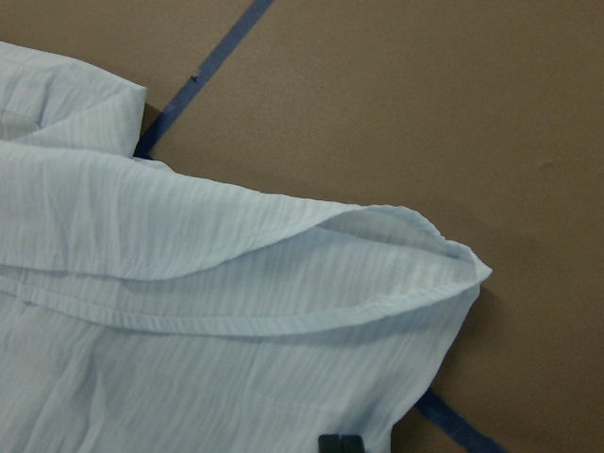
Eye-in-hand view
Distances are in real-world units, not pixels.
For the log: distance between the point at [296, 176] and the point at [570, 369]?
About 13.4cm, straight-line.
Estimate the distance from the camera to the point at [488, 130].
Depth: 18.9cm.
What depth would a depth sensor at the camera report for the point at [296, 176]?
Approximately 20.4cm.
